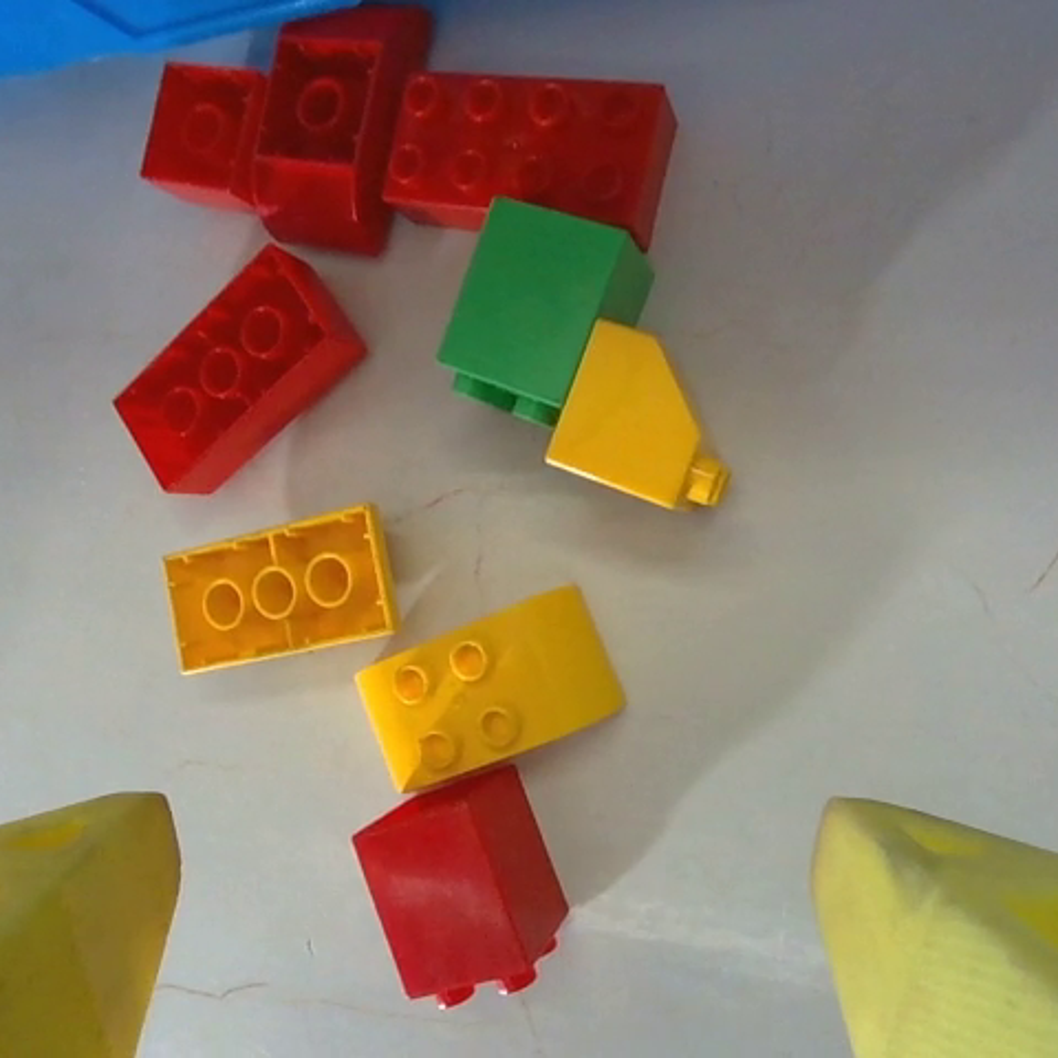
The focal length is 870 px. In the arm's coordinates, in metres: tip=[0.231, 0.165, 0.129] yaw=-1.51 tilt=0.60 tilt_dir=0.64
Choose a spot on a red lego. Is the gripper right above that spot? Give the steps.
Red lego: pixel (468, 893)
Spot straight below the gripper: (669, 687)
Offset right in the picture ~ -0.038 m
Offset up in the picture ~ -0.043 m
Picture right, in the arm's axes = (cos(yaw), sin(yaw)) = (cos(-1.51), sin(-1.51)) = (0.061, -0.998)
Picture up, in the arm's axes = (-sin(yaw), cos(yaw)) = (0.998, 0.061)
Move = offset right * picture right + offset up * picture up = -0.038 * (0.061, -0.998) + (-0.043) * (0.998, 0.061) = (-0.045, 0.035) m
New position = tip + move = (0.231, 0.165) + (-0.045, 0.035) = (0.186, 0.200) m
Length of the move = sqrt((-0.045)**2 + 0.035**2) = 0.057 m
Lined up (within 0.02 m)? 0.057 >= 0.02, so no
